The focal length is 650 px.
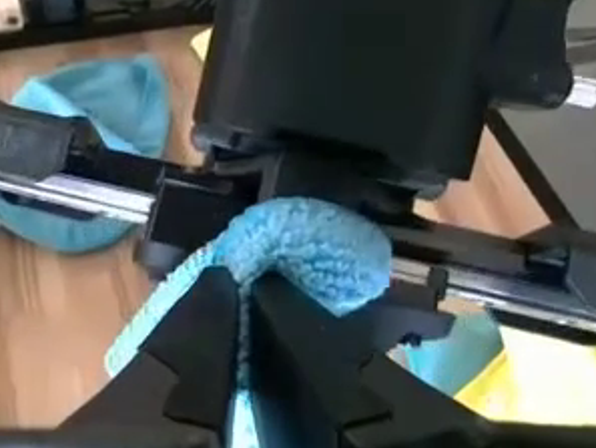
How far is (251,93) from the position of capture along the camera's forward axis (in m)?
0.130

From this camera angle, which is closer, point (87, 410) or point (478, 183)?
point (87, 410)

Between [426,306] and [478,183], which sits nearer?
[426,306]

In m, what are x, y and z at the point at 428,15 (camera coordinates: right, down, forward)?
(0.023, -0.038, 0.122)

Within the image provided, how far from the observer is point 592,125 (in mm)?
2095

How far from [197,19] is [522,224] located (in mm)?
342

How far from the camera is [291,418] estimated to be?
77 mm

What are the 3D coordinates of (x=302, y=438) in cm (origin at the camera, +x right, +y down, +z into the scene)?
(0.0, 2.3, 7.4)

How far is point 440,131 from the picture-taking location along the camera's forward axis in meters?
0.126

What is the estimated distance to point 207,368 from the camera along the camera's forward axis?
0.069m

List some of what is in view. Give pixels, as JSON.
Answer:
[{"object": "teal towel", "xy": [239, 422]}]

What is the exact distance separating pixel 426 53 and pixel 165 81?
0.458 m

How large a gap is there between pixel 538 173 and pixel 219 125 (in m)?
0.531

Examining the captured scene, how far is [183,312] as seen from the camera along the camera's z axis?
85mm

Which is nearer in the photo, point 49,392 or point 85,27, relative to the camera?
point 49,392

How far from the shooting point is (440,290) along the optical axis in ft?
0.555

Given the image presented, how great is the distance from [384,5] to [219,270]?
2.32 inches

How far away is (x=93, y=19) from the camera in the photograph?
571mm
